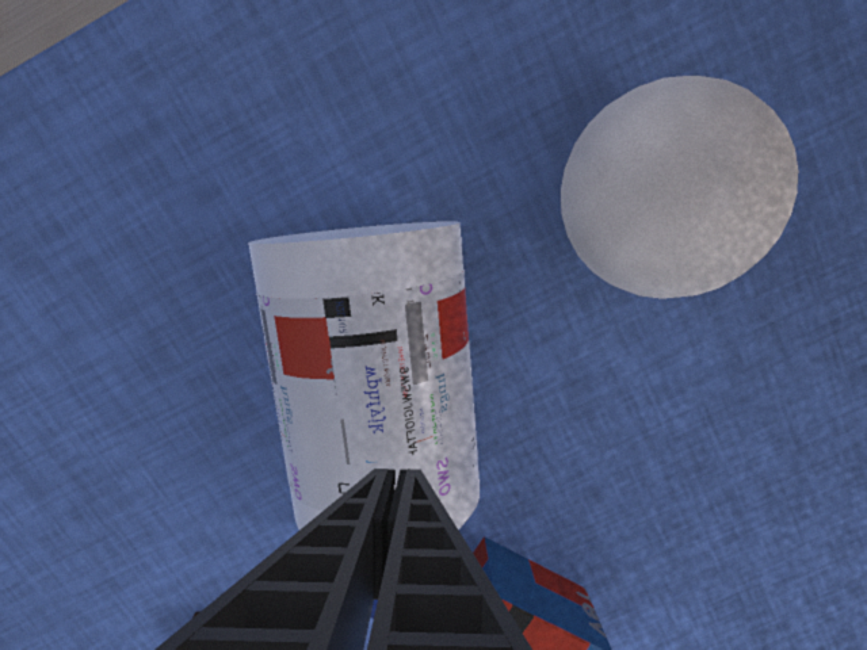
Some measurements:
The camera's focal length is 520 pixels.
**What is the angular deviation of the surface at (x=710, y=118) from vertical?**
About 54°.

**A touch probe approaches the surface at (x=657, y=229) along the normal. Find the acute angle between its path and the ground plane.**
About 54°.

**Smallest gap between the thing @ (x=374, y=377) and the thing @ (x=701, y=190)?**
About 1.3 inches.

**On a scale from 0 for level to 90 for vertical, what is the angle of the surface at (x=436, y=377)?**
About 41°.

